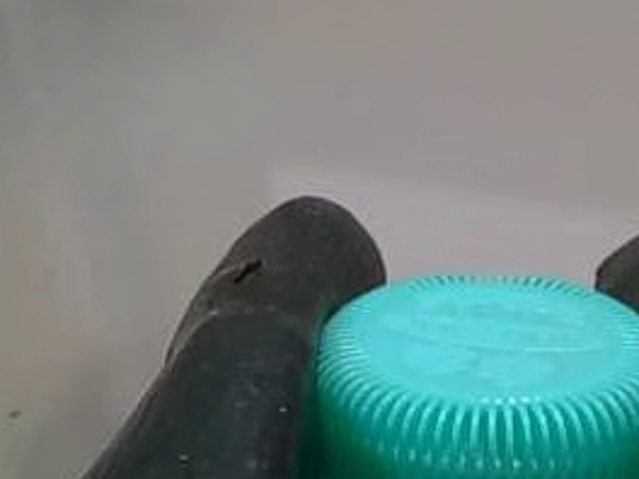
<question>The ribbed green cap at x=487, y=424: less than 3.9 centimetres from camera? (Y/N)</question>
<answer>N.</answer>
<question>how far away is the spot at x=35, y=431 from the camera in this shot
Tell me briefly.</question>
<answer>I'd estimate 30.2 centimetres.</answer>
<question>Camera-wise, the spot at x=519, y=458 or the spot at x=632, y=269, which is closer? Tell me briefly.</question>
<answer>the spot at x=519, y=458</answer>
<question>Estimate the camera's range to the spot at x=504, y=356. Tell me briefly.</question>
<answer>Approximately 7.2 centimetres.</answer>
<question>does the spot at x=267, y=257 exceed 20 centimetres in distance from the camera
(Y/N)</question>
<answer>N.</answer>
